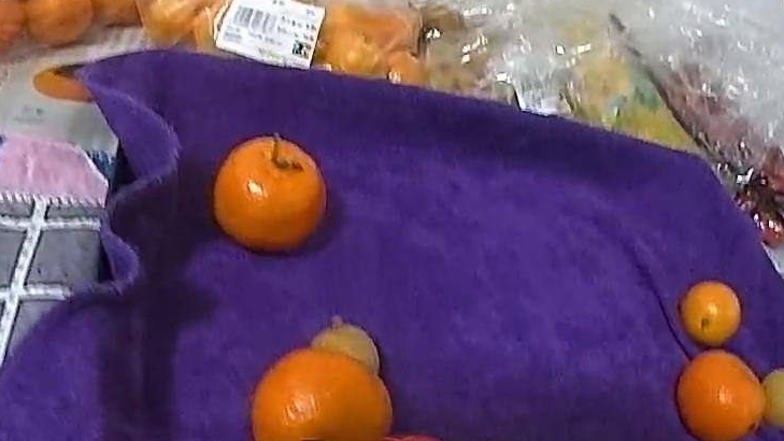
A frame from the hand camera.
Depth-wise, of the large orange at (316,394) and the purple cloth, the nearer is the large orange.
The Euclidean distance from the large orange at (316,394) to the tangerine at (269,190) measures 3 inches.
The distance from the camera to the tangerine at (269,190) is 9 inches.
